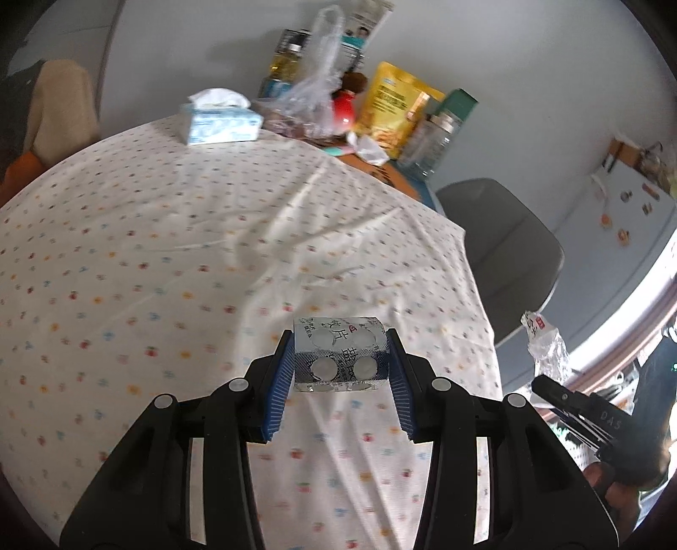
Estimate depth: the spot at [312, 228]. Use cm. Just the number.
31.5
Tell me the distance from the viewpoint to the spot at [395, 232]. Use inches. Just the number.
16.1
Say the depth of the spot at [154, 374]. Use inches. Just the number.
5.2
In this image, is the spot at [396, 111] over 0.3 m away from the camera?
yes
